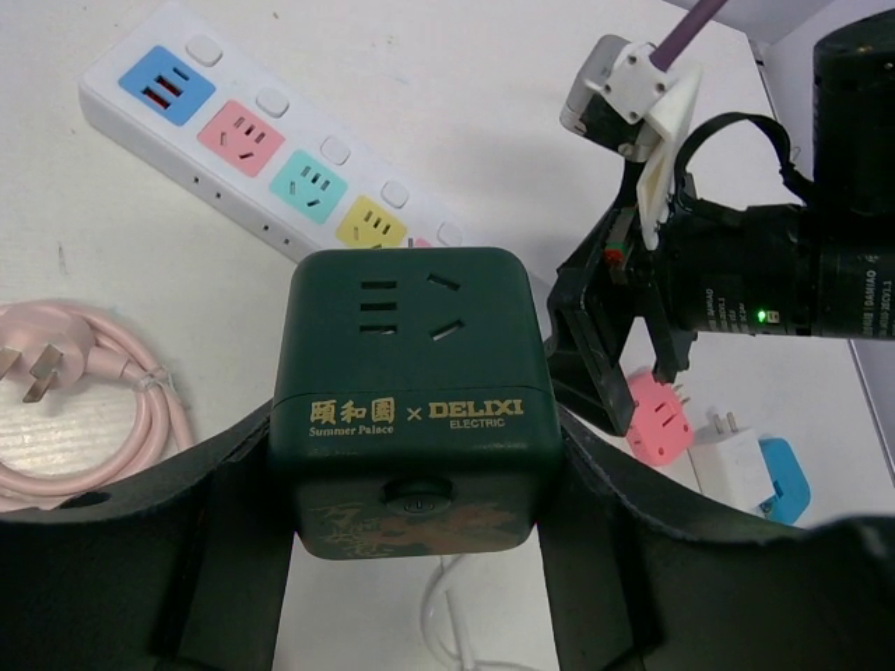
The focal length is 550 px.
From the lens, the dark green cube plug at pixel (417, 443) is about 9.8 cm away.
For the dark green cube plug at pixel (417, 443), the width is 5.4 cm.
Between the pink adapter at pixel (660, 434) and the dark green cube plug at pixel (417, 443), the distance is 35.5 cm.
